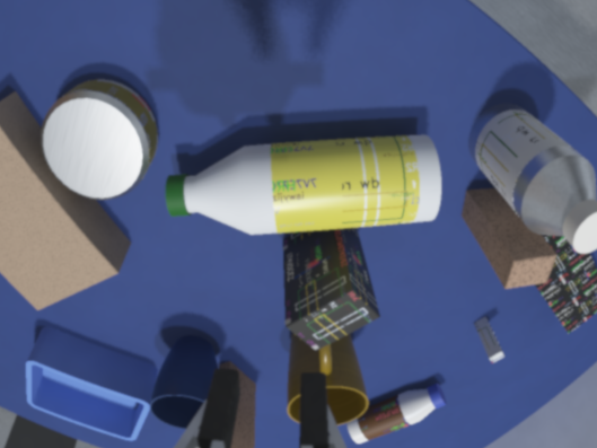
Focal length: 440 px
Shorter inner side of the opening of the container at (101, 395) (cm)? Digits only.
10.2
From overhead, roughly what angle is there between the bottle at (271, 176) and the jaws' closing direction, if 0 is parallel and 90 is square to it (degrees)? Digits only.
4
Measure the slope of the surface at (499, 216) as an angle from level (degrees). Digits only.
90
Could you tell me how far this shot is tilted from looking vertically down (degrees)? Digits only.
35
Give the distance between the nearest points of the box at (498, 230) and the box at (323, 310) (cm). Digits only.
9.3
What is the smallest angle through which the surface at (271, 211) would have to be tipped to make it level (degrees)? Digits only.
2
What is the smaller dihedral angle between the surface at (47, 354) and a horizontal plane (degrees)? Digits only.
90
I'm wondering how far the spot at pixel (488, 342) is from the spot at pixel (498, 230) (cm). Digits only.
17.8
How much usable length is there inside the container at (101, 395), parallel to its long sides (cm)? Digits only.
13.1
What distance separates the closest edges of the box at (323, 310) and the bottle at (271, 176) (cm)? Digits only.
0.6
